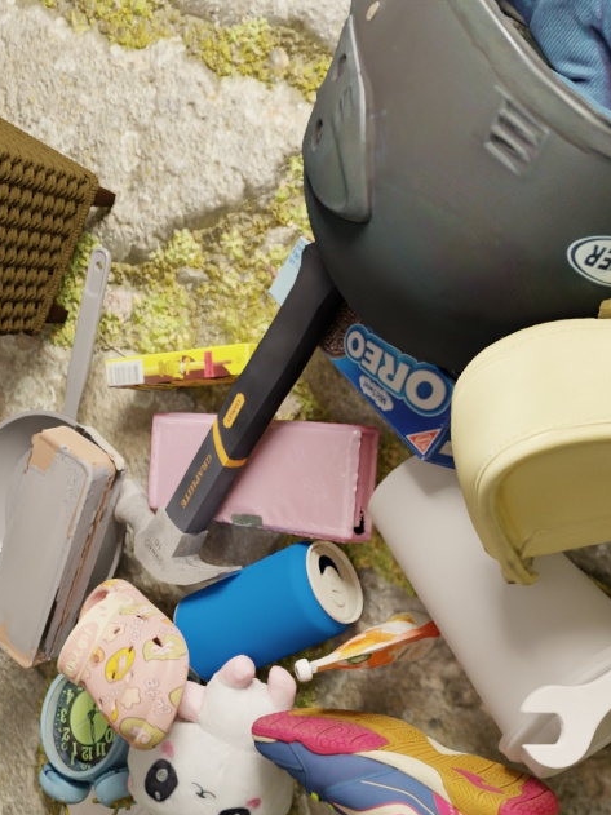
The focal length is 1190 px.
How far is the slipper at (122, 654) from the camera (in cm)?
95.8
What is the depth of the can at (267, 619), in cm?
95.5
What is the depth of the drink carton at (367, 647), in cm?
87.8
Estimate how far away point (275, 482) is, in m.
0.944
